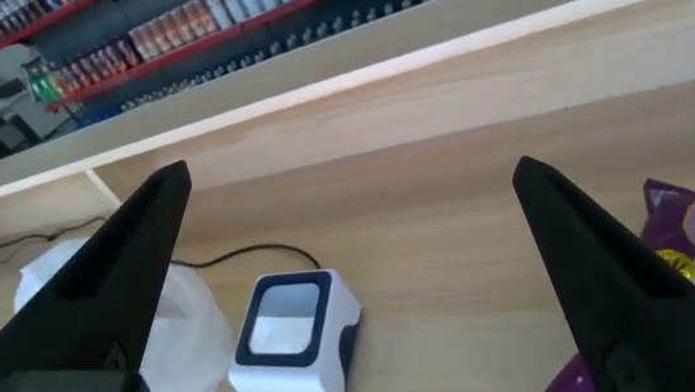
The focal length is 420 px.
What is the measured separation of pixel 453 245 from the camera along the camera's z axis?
0.471 meters

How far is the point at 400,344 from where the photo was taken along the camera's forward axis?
0.406 metres

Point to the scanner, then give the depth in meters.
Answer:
(291,333), 0.370 meters

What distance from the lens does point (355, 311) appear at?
0.424 metres

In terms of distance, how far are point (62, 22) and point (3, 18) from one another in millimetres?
298

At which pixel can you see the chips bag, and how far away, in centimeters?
(686, 237), 29.4 centimeters

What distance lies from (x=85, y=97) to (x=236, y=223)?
7.276 feet

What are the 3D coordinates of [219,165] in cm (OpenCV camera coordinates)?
(-22.4, -5.3, 73.3)

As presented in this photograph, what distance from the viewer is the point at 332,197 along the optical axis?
0.617 metres

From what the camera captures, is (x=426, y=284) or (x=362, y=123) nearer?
(x=426, y=284)

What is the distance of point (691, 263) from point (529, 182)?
24.0cm

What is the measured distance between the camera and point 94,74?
2.272m

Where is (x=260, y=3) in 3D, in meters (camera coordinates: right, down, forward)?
(-0.388, -0.863, 1.866)

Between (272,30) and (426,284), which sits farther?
(272,30)

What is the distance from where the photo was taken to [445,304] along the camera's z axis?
42.0 centimetres

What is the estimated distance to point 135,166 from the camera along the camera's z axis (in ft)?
2.375

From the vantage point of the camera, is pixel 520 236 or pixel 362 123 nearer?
pixel 520 236

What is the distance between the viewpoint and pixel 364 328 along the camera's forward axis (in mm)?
434

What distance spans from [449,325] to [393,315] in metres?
0.058
